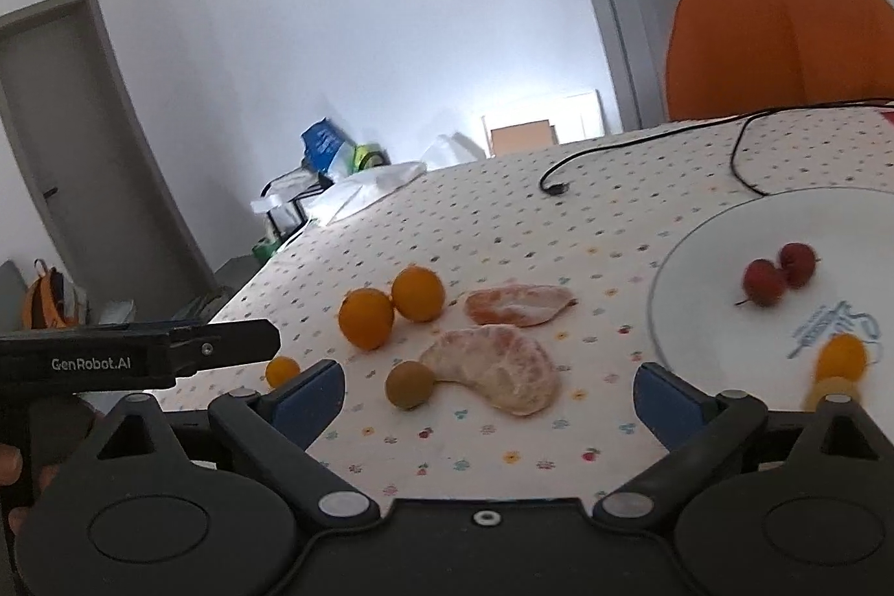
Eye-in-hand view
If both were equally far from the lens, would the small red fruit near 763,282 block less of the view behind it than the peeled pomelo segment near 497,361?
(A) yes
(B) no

(A)

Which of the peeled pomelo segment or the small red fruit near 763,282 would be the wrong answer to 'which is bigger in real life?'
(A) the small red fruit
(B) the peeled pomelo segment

(A)

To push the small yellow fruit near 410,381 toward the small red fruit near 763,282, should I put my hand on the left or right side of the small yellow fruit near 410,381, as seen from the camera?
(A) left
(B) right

(A)

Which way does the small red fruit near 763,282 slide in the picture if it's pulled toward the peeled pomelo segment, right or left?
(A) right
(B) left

(B)

